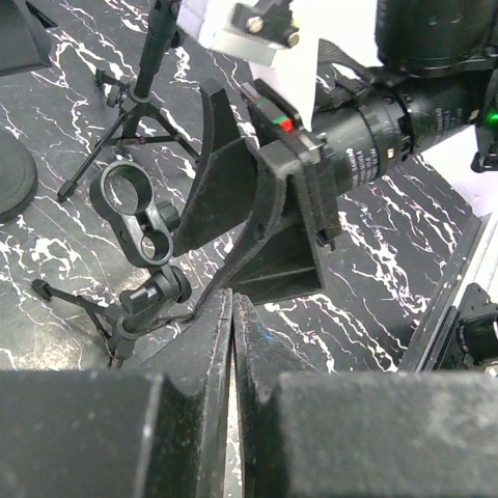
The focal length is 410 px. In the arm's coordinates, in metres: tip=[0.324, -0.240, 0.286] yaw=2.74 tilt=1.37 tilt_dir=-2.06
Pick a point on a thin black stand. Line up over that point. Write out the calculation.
Thin black stand: at (135, 103)
Where the gripper would land: (115, 394)
Offset right in the image ~ -0.032 m (as if seen from straight overhead; perspective puts the point's pixel right of the landing spot)
Offset up in the image ~ 0.258 m
Image right, in the arm's axes = (cos(yaw), sin(yaw)) = (cos(2.74), sin(2.74)) = (-0.920, 0.391)
Image up, in the arm's axes = (-sin(yaw), cos(yaw)) = (-0.391, -0.920)
Move = offset right * image right + offset up * image up = -0.032 * (-0.920, 0.391) + 0.258 * (-0.391, -0.920) = (-0.071, -0.250) m
Goal = tip + move = (0.324, -0.240) + (-0.071, -0.250) = (0.253, -0.490) m
Distance to move = sqrt((-0.071)**2 + (-0.250)**2) = 0.260 m
Lined up to begin with (within 0.02 m)? 0.260 >= 0.02, so no
